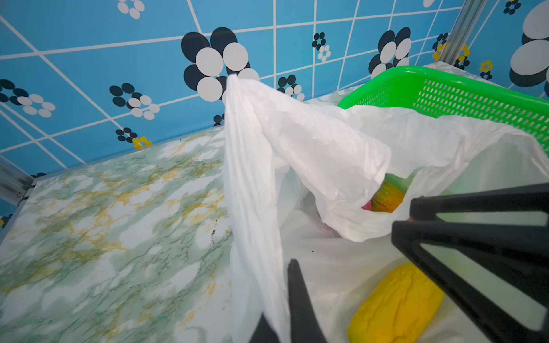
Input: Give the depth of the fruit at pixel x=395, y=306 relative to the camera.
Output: Somewhere near 20.5 cm.
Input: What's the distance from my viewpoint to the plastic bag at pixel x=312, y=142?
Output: Roughly 11.1 cm from the viewpoint.
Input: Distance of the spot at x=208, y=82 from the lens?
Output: Roughly 43.6 cm from the viewpoint.
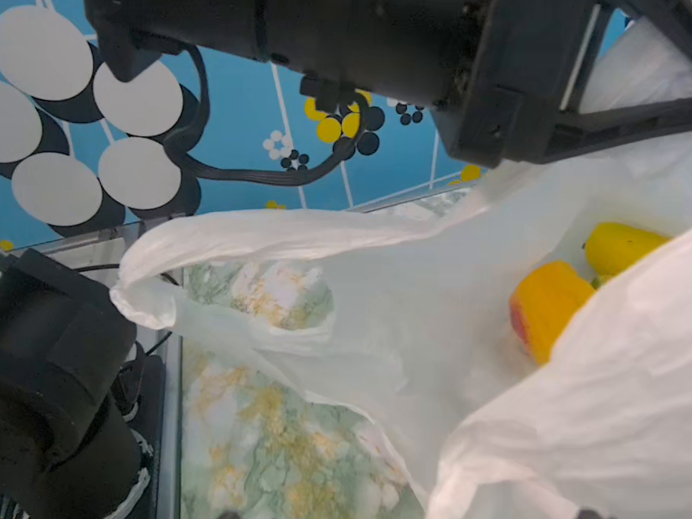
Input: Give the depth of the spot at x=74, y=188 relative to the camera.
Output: Somewhere near 56.2 cm.
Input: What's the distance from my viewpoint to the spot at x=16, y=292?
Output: Roughly 26.8 cm from the viewpoint.
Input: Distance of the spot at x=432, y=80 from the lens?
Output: Roughly 14.5 cm from the viewpoint.
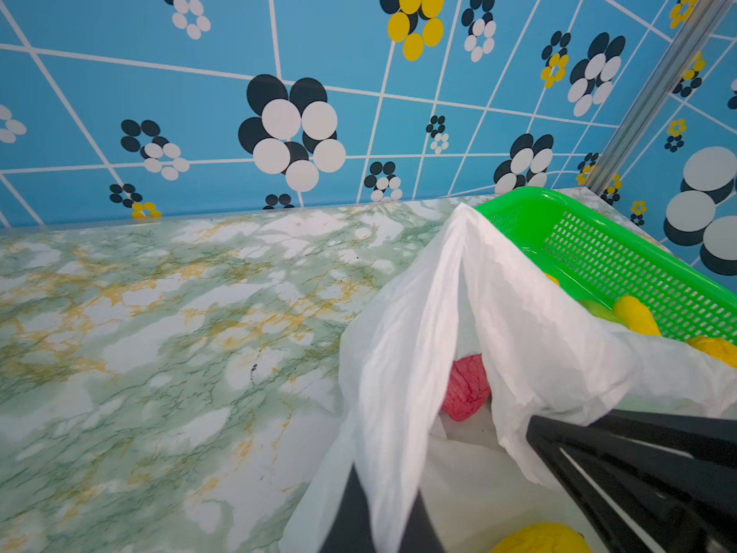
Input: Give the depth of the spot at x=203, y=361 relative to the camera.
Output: Somewhere near 33.1 cm.
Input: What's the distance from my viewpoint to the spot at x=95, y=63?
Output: Roughly 35.0 cm from the viewpoint.
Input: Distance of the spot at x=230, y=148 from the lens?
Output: Roughly 45.4 cm from the viewpoint.
